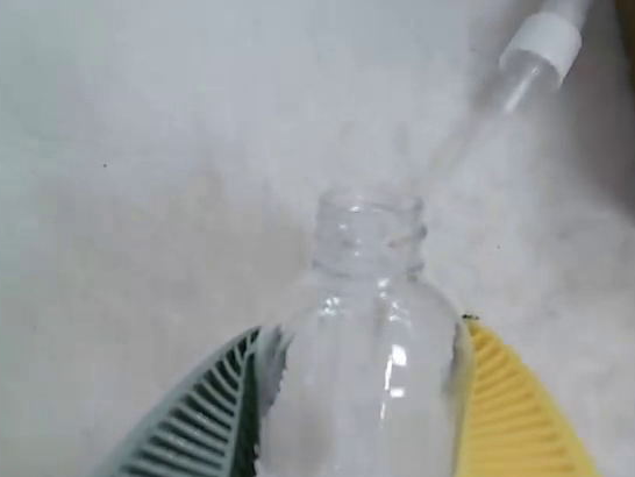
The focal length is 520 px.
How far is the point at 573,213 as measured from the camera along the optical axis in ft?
0.603

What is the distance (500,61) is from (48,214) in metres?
0.180

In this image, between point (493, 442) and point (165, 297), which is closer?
point (493, 442)

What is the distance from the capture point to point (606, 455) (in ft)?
0.563

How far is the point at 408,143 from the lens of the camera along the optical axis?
19.5cm

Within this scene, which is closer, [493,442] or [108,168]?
[493,442]

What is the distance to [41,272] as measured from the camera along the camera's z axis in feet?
0.678

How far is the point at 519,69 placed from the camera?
18.4 cm

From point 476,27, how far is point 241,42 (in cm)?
9.0

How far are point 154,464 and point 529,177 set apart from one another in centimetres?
15.7

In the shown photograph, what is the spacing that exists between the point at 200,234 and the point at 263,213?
25 mm

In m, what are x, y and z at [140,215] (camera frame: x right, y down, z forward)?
(-0.068, -0.009, 0.205)

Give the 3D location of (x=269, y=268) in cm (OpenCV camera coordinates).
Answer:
(-1.8, 1.1, 19.5)

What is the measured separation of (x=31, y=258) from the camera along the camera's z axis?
0.682 feet

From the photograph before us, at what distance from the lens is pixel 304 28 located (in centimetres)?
20.7

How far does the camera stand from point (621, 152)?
0.605 ft

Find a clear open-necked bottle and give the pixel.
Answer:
[365,308]
